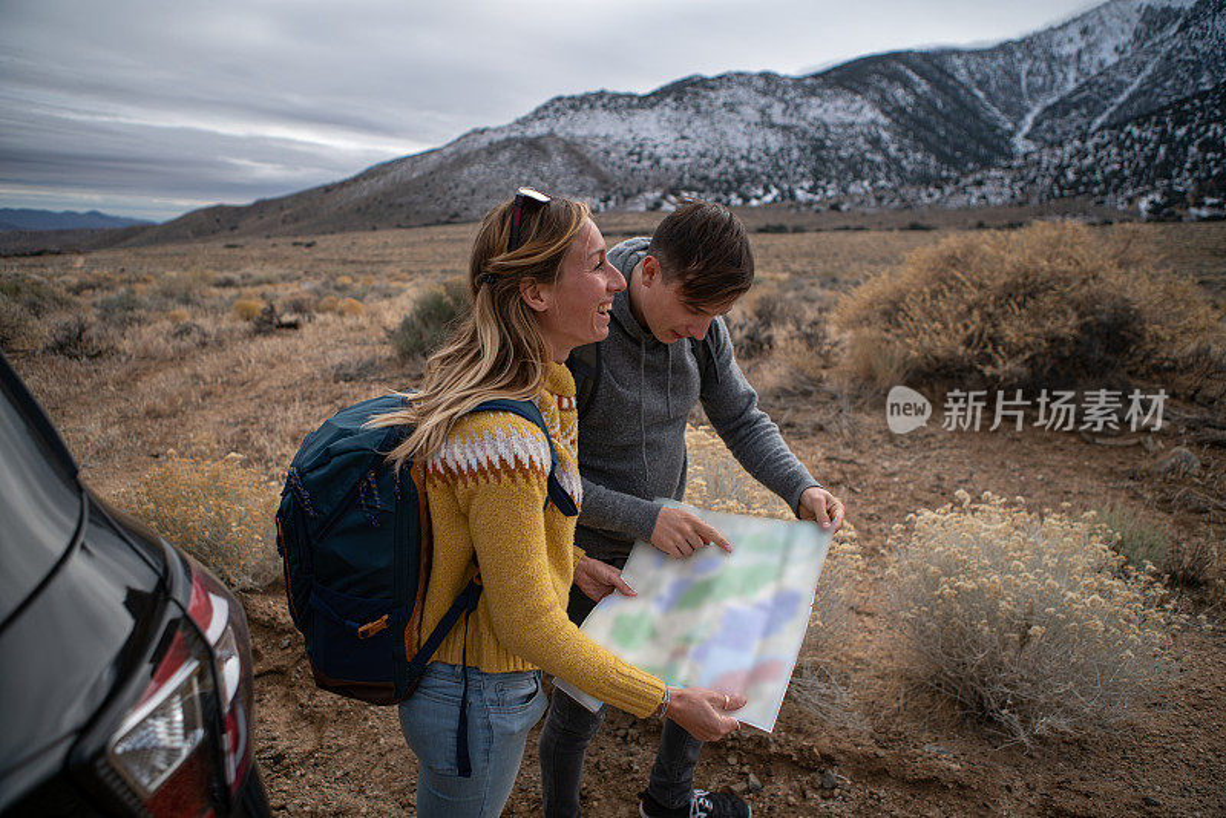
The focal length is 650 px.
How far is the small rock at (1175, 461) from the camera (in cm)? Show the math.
Opposite edges: (1150, 466), (1201, 466)
Real size ≈ 37.7 cm
Apparent size = 1201 − 1150 = 51 px
Depth = focal length × real size ÷ apparent size = 650 × 37.7 ÷ 51 = 480.5 cm
